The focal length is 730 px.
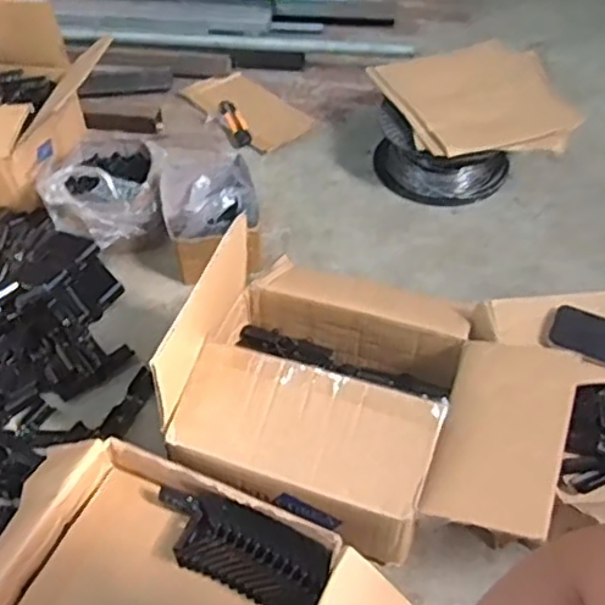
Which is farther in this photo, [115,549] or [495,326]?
[495,326]

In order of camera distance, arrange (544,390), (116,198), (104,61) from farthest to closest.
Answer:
(104,61), (116,198), (544,390)

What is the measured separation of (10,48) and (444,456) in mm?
1103

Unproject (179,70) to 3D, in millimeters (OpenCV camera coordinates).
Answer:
(-265, -486, 1589)

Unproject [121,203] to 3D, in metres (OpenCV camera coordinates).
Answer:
(-0.298, -0.159, 1.190)

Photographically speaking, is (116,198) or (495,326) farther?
(116,198)

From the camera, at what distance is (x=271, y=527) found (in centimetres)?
80.3

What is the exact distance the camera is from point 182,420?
2.836ft

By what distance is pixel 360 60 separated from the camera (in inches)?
64.05

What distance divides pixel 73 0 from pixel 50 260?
75.6 cm

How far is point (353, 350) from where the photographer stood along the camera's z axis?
1.052 meters

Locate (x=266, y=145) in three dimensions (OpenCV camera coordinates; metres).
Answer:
(-0.075, -0.297, 1.449)

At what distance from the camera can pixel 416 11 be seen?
1.756 metres

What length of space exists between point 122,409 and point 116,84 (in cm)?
79.5

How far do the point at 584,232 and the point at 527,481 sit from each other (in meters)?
0.673

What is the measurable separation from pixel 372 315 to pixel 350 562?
35.5 cm

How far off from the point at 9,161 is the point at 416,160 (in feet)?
2.334

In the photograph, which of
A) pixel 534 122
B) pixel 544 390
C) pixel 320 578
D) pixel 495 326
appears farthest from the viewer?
pixel 534 122

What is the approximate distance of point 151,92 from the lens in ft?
5.090

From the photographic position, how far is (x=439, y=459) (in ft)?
2.680

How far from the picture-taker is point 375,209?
52.57 inches

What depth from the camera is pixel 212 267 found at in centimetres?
89.8
